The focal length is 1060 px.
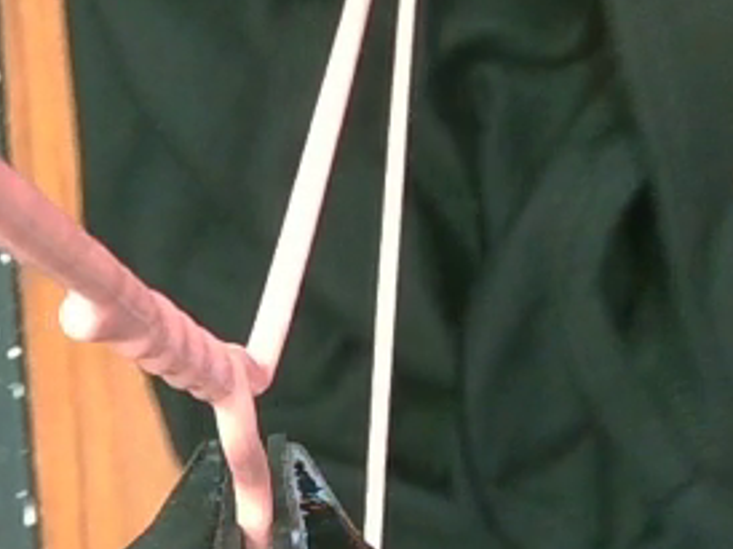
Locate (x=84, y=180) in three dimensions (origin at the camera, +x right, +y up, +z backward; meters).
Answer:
(-0.095, 0.031, -0.348)

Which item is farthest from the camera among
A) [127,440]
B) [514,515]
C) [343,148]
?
[127,440]

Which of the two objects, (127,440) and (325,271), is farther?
(127,440)

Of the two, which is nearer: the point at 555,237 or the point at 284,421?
the point at 555,237

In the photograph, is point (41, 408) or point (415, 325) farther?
point (41, 408)

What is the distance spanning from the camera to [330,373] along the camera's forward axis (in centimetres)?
31.0

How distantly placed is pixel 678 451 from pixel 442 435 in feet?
0.21

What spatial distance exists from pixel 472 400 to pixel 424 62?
0.09m

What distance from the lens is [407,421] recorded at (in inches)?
11.86

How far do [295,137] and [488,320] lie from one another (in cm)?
7.4

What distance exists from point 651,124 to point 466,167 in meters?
0.05

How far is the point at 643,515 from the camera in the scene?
264mm

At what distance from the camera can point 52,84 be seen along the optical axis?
36.5cm

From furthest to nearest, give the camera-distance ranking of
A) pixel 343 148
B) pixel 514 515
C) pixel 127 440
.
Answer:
pixel 127 440, pixel 343 148, pixel 514 515

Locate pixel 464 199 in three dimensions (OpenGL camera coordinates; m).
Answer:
(0.027, 0.021, -0.300)

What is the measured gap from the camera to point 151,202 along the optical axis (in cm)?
33.6

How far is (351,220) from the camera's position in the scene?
11.80 inches

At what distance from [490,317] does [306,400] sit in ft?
0.21

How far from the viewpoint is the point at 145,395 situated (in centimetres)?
34.7

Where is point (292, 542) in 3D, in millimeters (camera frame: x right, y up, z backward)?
(-7, -26, -101)

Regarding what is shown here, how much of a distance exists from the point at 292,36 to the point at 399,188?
55mm

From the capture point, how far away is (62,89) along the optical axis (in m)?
0.36

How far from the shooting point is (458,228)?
299mm
